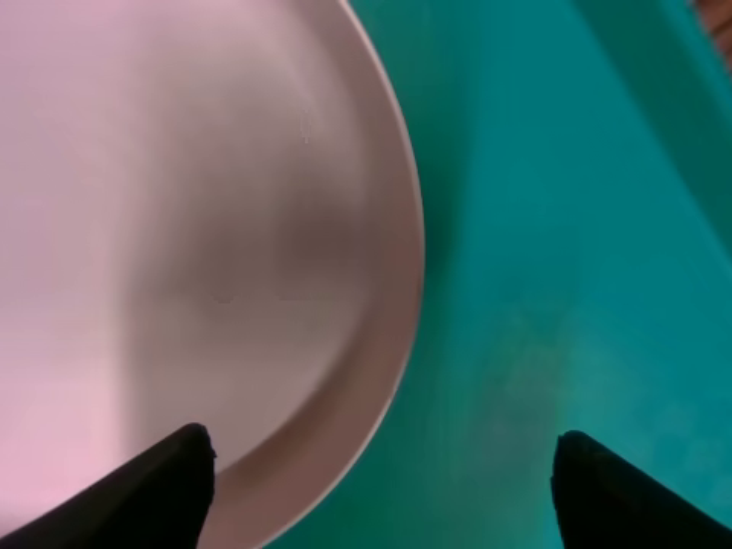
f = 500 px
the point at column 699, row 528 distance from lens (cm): 5.8
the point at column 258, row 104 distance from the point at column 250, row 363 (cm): 7.1
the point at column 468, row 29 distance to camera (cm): 12.5
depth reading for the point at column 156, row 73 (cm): 12.3
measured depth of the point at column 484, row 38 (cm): 12.6
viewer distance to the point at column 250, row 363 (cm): 14.4
